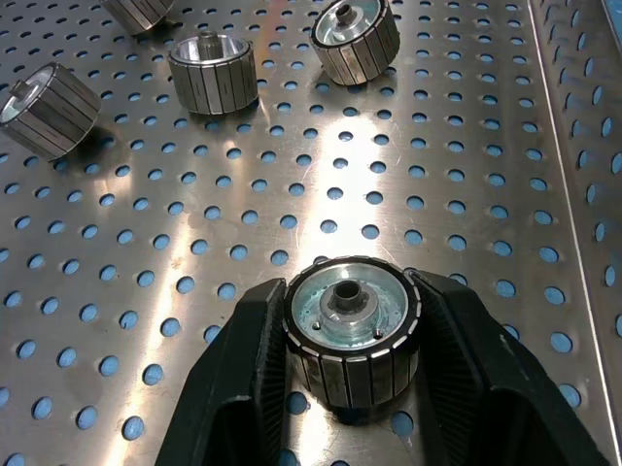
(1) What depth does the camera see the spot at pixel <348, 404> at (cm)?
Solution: Roughly 9.9 centimeters
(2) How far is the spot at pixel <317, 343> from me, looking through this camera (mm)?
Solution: Roughly 93 millimeters
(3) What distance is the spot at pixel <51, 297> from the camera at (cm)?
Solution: Roughly 13.2 centimeters
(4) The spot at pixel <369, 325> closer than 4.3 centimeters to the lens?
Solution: Nope
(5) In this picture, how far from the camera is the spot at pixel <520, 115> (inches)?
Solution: Roughly 6.3 inches
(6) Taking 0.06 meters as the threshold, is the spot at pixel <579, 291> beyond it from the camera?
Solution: Yep
